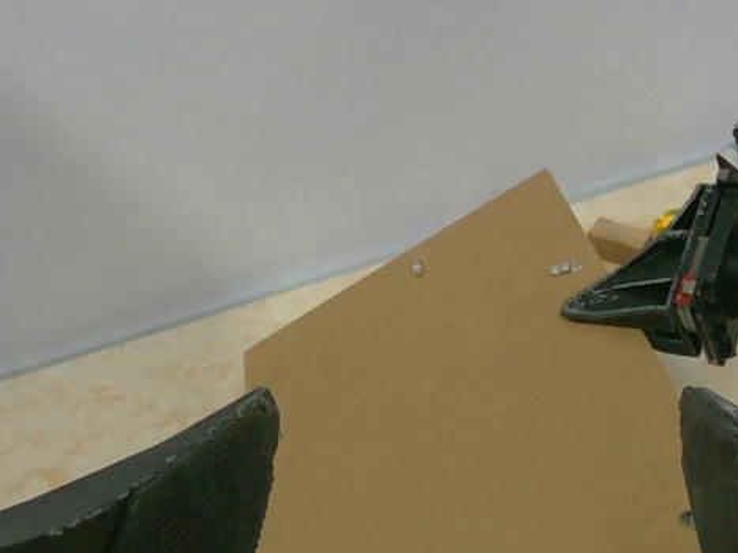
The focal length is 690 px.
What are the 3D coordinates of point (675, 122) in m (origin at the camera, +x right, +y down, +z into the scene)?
(0.351, -0.178, 0.747)

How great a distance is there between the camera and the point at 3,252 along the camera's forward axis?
72.4 centimetres

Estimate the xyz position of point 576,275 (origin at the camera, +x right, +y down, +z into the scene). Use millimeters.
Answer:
(137, -1, 439)

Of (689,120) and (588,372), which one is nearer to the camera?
(588,372)

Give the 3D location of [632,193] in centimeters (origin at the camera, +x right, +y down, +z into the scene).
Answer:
(30.3, -9.6, 75.4)

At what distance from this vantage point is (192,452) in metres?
0.109

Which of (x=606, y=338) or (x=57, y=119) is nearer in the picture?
(x=606, y=338)

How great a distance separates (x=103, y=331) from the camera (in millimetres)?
801

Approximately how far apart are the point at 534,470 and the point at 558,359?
0.073 m

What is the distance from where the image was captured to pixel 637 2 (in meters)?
0.654

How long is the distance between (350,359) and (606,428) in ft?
0.763

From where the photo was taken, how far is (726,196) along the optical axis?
0.376 m

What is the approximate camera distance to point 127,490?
93 mm

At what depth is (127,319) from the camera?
796 millimetres

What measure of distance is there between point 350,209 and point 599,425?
1.461 ft

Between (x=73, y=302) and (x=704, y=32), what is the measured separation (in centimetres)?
72.1

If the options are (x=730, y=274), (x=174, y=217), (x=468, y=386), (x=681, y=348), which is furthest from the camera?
(x=174, y=217)

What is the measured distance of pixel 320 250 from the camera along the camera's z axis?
780mm

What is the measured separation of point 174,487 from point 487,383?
0.341 m

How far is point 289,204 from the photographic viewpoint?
73.8cm

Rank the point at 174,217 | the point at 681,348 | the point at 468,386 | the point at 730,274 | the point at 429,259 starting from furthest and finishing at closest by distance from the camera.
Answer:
the point at 174,217, the point at 429,259, the point at 468,386, the point at 681,348, the point at 730,274

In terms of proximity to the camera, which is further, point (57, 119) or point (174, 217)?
point (174, 217)

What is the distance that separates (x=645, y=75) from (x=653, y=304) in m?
0.420
